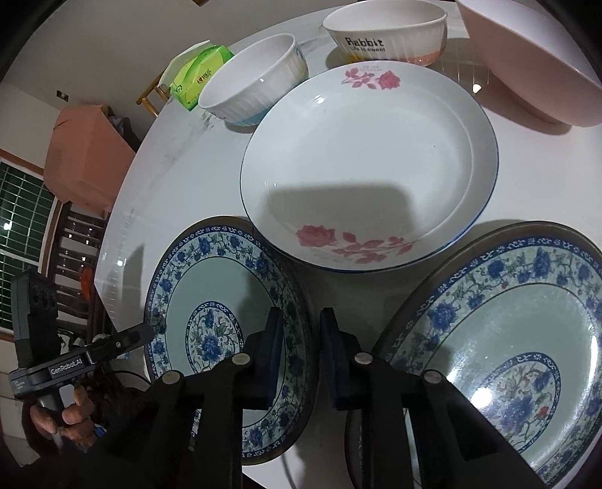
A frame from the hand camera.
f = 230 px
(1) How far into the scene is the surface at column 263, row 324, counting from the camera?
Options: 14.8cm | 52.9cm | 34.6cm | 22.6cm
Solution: 14.8cm
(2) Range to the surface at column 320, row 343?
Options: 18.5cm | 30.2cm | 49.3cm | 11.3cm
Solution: 11.3cm
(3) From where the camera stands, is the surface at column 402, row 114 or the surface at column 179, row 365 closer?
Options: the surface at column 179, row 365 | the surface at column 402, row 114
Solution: the surface at column 402, row 114
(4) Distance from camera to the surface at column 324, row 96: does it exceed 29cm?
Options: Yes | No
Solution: No
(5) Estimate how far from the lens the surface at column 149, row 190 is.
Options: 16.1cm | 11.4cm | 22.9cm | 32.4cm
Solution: 32.4cm
